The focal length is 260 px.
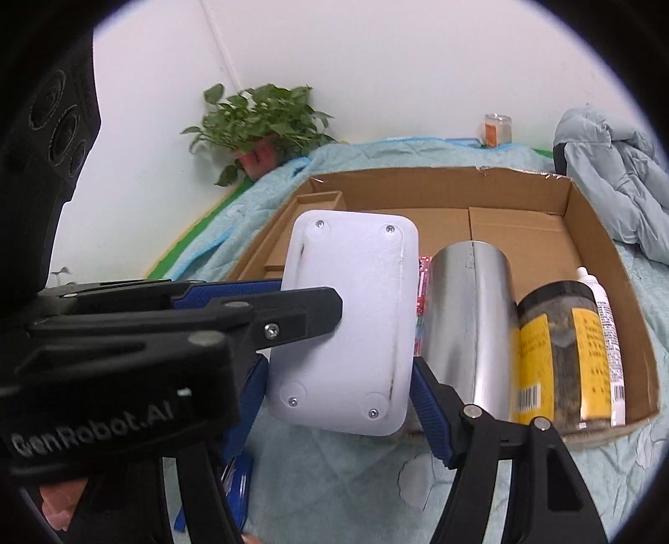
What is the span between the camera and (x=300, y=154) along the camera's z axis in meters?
0.78

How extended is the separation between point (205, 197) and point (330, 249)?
2.787ft

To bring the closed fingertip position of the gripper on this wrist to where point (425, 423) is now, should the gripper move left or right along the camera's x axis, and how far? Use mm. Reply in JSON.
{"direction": "right", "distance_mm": 31}

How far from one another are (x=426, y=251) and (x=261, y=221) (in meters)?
0.34

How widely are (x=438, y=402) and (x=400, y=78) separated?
0.86m

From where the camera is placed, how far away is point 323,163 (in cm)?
65.9

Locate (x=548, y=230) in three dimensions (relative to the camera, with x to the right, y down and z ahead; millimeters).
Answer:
(316, -87, 279)

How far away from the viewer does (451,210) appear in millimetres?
376

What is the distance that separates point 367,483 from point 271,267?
273 mm

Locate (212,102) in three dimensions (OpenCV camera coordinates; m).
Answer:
(-0.428, -0.642, 0.632)

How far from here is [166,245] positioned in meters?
0.68

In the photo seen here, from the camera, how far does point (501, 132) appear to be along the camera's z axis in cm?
52.2

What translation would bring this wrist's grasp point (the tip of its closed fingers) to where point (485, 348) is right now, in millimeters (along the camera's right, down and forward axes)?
(91, 1, 9)

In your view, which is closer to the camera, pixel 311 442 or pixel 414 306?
pixel 414 306

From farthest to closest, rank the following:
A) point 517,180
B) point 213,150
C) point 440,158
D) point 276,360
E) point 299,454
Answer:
point 213,150 > point 440,158 > point 517,180 > point 299,454 > point 276,360

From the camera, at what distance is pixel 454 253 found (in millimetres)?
200

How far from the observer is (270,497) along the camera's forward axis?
0.568ft

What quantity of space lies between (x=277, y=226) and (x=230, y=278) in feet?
0.36

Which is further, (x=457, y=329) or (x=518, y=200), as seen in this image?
(x=518, y=200)

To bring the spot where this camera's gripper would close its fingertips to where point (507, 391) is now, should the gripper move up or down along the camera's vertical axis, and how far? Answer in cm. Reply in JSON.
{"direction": "down", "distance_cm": 2.5}

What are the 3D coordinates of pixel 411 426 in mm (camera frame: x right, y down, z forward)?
(43, 79, 129)

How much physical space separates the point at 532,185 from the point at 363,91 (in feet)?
2.08

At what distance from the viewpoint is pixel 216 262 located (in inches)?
16.83

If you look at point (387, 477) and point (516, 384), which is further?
point (387, 477)

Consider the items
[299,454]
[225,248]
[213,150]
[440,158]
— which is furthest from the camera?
[213,150]

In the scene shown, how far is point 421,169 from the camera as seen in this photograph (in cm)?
35.1

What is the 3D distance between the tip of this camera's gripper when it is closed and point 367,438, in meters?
0.12
